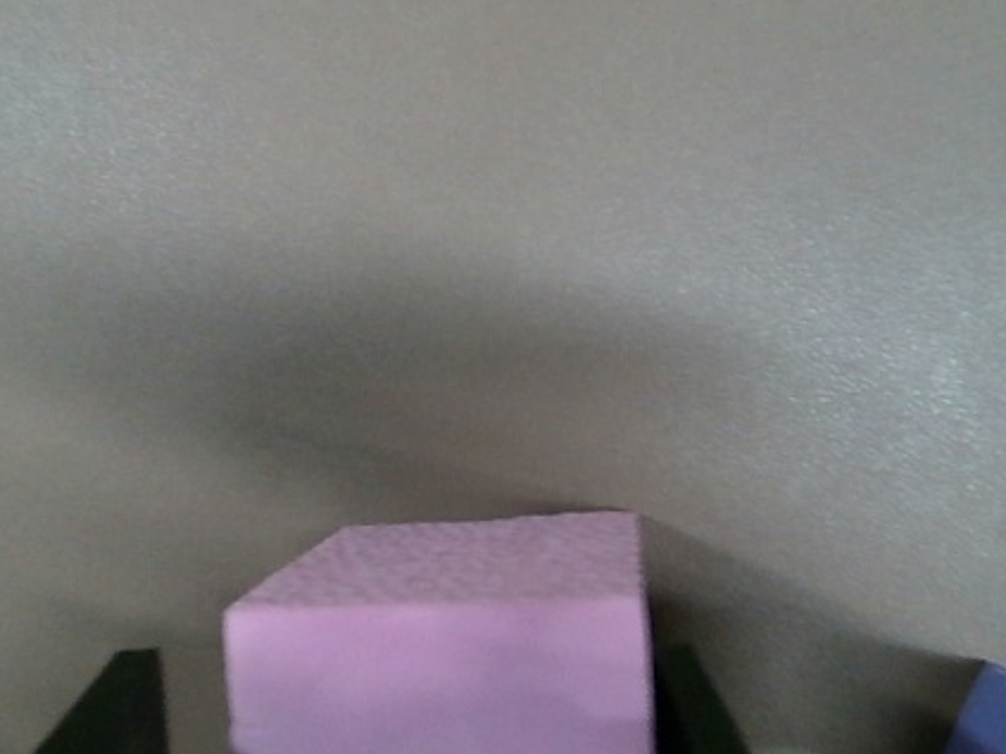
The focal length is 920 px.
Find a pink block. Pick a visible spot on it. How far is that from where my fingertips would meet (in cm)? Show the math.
Where the fingertips would meet: pixel (409, 667), depth ≈ 16.4 cm
Pink block: pixel (441, 679), depth ≈ 11.7 cm
Ahead = object depth − fingertip depth = 11.7 − 16.4 = -4.7 cm
Right of the fingertips ≈ 0.7 cm
Down from the fingertips ≈ -1.5 cm
Total distance = √(ahead² + right² + down²) = √((-4.7)² + 0.7² + (-1.5)²) = 5.0 cm
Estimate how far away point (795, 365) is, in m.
0.17
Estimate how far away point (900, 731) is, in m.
0.17
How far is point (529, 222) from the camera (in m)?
0.18
